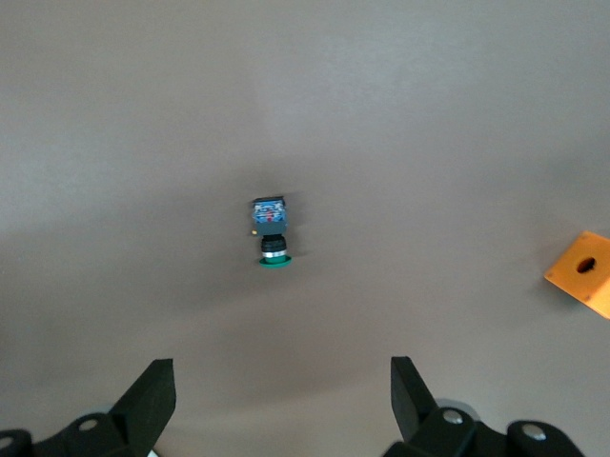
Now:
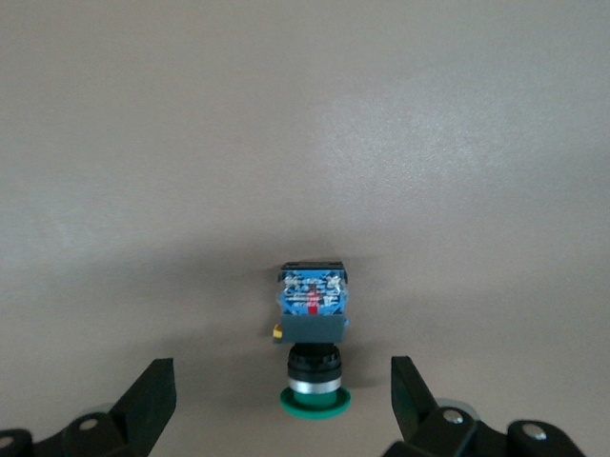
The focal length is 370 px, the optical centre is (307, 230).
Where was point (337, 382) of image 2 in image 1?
[285, 251]
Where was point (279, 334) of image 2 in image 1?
[255, 232]
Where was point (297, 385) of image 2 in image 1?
[266, 254]
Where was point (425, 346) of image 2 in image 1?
[328, 233]
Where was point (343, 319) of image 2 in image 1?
[284, 223]
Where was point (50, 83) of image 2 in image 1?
[120, 114]
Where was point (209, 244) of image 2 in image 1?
[216, 192]
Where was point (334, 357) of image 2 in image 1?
[281, 240]
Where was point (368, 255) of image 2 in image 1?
[296, 191]
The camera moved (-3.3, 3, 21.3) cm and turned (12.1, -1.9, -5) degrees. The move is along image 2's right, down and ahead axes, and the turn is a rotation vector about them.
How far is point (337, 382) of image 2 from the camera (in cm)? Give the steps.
Match in image 1: (285, 251)
Lens distortion: small
With the camera's turn undone = (285, 251) rotated by (-12.1, 1.9, 5) degrees = (291, 330)
Parallax in y = 330 - 382 = -52 px
Pixels from centre = 330 - 230 = 100 px
Depth = (focal length * move down - pixels from centre * move ahead) / parallax = (370 * 3 - 100 * 21.3) / (-52) = (1110 - 2130) / (-52) = -1020 / (-52) = 19.6 cm
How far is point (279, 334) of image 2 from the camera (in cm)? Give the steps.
Match in image 1: (255, 232)
Lens distortion: small
With the camera's turn undone = (255, 232) rotated by (-12.1, 1.9, 5) degrees = (263, 307)
Parallax in y = 307 - 334 = -27 px
Pixels from centre = 307 - 230 = 77 px
Depth = (focal length * move down - pixels from centre * move ahead) / parallax = (370 * 3 - 77 * 21.3) / (-27) = (1110 - 1640.1) / (-27) = -530.1 / (-27) = 19.6 cm
